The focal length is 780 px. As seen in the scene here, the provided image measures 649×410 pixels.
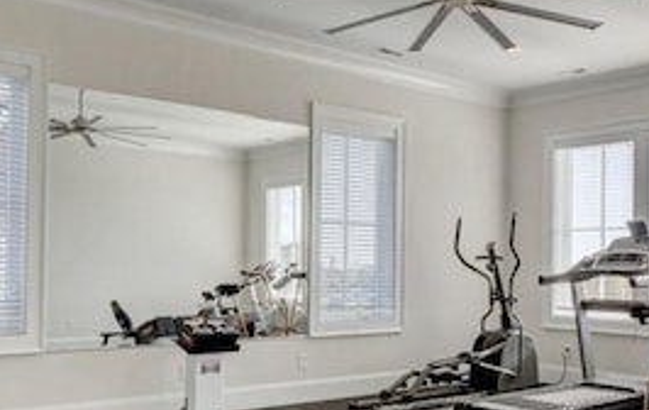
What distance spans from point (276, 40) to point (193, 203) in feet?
5.15

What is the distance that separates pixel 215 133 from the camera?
264 inches

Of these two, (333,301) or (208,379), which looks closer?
(208,379)

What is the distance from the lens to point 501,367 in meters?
6.76

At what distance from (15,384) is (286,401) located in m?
2.29

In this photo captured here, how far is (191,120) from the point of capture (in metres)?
6.53

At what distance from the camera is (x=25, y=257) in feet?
18.3

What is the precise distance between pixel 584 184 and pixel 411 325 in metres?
2.37

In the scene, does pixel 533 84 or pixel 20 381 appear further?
pixel 533 84

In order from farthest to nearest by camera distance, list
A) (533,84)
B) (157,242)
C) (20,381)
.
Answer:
(533,84) > (157,242) > (20,381)

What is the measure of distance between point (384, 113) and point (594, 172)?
7.55 feet

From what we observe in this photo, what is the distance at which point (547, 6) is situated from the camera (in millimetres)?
5807

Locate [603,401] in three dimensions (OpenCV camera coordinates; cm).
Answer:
(219, 154, 597)

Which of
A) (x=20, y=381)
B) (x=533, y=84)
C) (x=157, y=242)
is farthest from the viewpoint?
(x=533, y=84)

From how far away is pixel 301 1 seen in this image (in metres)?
5.97

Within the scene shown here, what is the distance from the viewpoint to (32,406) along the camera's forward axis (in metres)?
5.50

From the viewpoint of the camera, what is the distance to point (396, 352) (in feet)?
24.9

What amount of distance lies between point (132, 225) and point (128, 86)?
109cm

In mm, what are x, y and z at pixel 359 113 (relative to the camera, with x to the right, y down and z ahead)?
(346, -853, 7455)

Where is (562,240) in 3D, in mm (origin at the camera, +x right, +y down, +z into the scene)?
(2562, 386, 8286)

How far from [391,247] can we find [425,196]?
0.71m

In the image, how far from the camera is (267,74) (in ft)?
22.6

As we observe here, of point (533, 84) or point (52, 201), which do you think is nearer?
point (52, 201)
